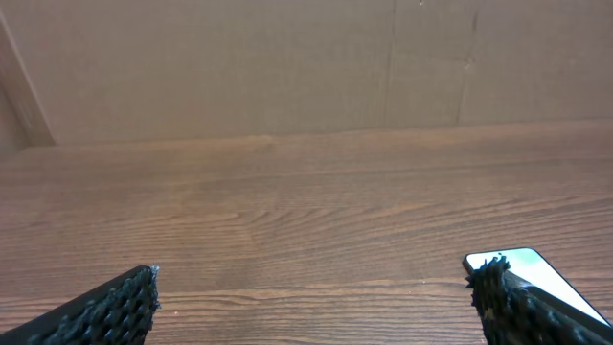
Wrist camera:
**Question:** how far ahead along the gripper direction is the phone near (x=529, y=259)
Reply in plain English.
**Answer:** The along-axis distance from the fingertips to the phone near (x=529, y=259) works out to 164 millimeters.

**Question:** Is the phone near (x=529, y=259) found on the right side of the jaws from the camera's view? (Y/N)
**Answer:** Y.

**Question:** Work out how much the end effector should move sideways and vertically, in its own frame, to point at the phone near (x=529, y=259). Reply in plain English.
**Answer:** In the gripper's frame, pointing the fingers straight at the phone near (x=529, y=259) calls for a shift of 217 millimeters right and 135 millimeters down.

